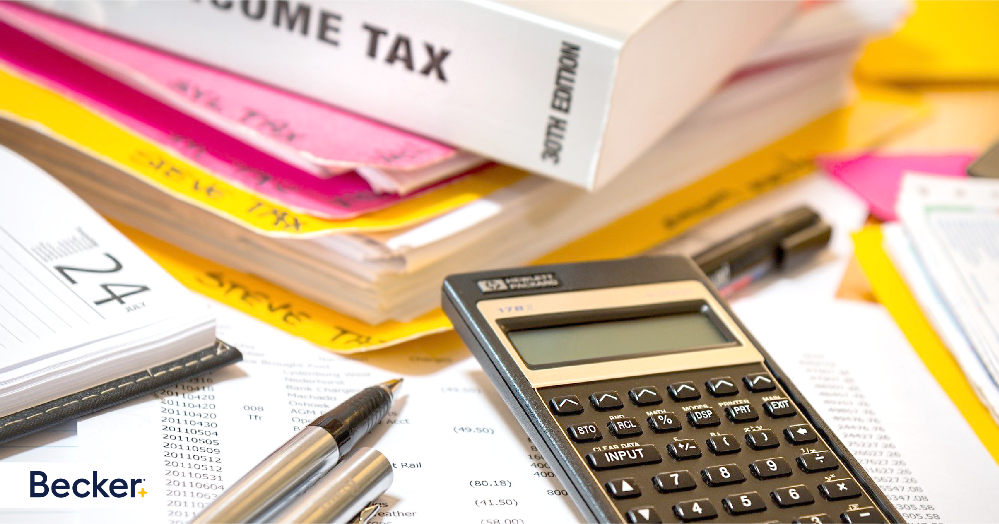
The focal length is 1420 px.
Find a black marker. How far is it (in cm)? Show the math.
Location: (764, 249)
Endpoints: (705, 273), (828, 224)
Size in pixels = sqrt((828 - 705)^2 + (273 - 224)^2) = 132 px
True size ≈ 4.3 cm
Distance from the camera = focal length * true size / size in pixels = 1420 * 4.3 / 132 = 46.3 cm
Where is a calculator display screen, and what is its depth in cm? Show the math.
Location: (616, 338)
Endpoints: (514, 348), (730, 336)
Size in pixels = sqrt((730 - 514)^2 + (348 - 336)^2) = 216 px
True size ≈ 6.1 cm
Distance from the camera = focal length * true size / size in pixels = 1420 * 6.1 / 216 = 40.1 cm
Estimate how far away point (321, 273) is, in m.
0.426
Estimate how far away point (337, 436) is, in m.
0.362
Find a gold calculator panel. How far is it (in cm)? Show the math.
Location: (612, 302)
Endpoints: (488, 324), (754, 346)
Size in pixels = sqrt((754 - 488)^2 + (346 - 324)^2) = 267 px
True size ≈ 7.5 cm
Distance from the camera = focal length * true size / size in pixels = 1420 * 7.5 / 267 = 39.9 cm
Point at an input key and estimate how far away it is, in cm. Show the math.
Location: (623, 457)
Endpoints: (586, 461), (661, 455)
Size in pixels = sqrt((661 - 586)^2 + (461 - 455)^2) = 75 px
True size ≈ 1.9 cm
Distance from the camera = focal length * true size / size in pixels = 1420 * 1.9 / 75 = 36.0 cm
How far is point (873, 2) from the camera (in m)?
0.559
